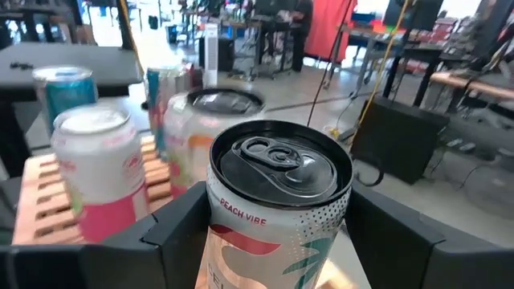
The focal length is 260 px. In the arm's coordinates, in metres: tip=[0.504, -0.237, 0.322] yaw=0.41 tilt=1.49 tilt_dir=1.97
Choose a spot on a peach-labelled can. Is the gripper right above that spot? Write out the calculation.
Peach-labelled can: pixel (277, 193)
Spot straight below the gripper: (279, 189)
Offset right in the image ≈ -0.004 m
Offset up in the image ≈ -0.019 m
Image right, in the arm's axes = (cos(yaw), sin(yaw)) = (cos(0.41), sin(0.41)) = (0.917, 0.399)
Image up, in the arm's axes = (-sin(yaw), cos(yaw)) = (-0.399, 0.917)
Move = offset right × image right + offset up × image up = -0.004 × (0.917, 0.399) + (-0.019) × (-0.399, 0.917) = (0.004, -0.019) m
Goal = tip + move = (0.504, -0.237) + (0.004, -0.019) = (0.508, -0.256) m
Distance to move = √(0.004² + (-0.019)²) = 0.019 m
Lined up (within 0.02 m)? 0.019 < 0.02, so yes
